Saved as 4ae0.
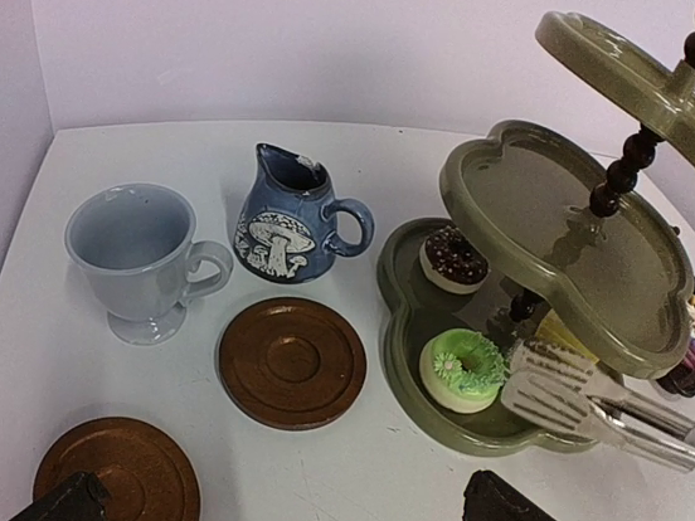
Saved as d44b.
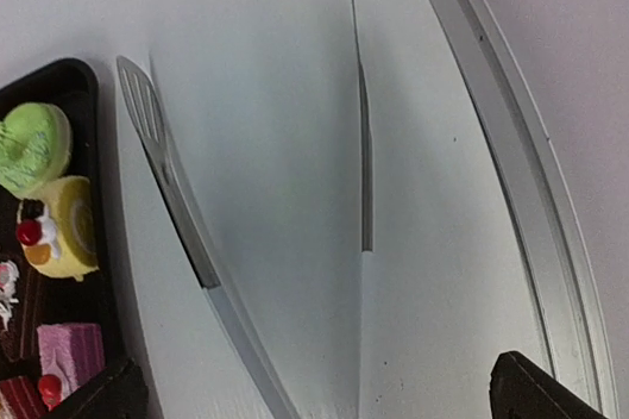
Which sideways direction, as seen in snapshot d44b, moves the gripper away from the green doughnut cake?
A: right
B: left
A
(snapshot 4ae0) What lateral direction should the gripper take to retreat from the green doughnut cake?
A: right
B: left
B
